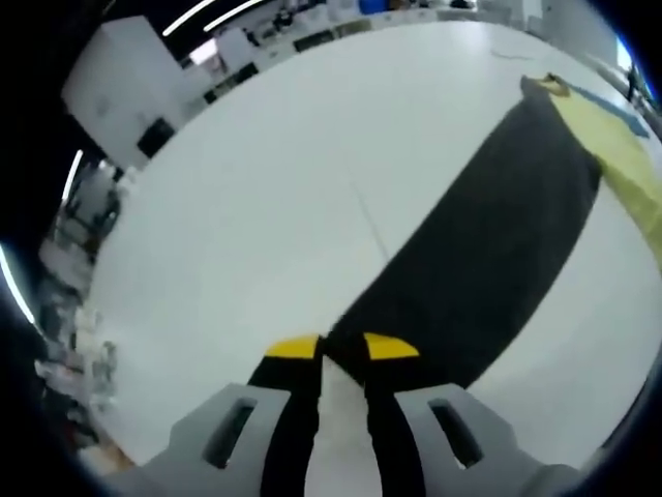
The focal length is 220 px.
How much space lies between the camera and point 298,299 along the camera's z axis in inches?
5.82

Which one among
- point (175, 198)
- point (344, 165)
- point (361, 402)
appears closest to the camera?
point (361, 402)

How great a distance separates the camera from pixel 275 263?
0.168m

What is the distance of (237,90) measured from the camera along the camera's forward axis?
0.575 m

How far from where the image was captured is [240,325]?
0.152 m

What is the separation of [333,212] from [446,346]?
12.7cm

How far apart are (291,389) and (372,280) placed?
0.290ft

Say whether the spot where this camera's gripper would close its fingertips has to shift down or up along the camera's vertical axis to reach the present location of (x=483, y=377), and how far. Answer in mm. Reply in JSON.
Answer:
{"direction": "down", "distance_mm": 26}

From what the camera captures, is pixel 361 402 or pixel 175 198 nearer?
pixel 361 402

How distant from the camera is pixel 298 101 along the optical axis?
309 mm

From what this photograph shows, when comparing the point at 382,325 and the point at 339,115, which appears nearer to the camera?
the point at 382,325

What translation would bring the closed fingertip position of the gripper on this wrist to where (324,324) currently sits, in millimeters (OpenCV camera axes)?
(-7, 2, 10)

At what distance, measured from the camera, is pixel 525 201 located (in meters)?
0.121

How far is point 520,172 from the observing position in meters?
0.130

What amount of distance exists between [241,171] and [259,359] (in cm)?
22.4

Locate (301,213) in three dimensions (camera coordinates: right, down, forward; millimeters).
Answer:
(-32, -24, 183)

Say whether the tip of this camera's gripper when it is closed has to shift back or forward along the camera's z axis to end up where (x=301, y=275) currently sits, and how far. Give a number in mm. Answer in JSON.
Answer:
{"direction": "forward", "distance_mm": 31}

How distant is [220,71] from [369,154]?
2.359 m

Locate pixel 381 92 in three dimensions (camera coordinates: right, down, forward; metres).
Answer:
(0.057, -0.204, 0.246)

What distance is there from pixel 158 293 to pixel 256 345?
7.43 inches

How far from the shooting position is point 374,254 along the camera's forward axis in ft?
0.476

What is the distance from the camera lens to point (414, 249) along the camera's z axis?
14.4cm

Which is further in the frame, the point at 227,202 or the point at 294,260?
the point at 227,202

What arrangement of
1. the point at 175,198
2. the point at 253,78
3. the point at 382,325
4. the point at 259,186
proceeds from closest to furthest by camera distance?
the point at 382,325 < the point at 259,186 < the point at 175,198 < the point at 253,78

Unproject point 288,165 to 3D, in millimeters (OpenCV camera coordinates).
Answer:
(-56, -84, 224)

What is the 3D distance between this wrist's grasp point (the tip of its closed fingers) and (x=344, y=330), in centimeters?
0.9

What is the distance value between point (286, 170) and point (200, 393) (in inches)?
9.42
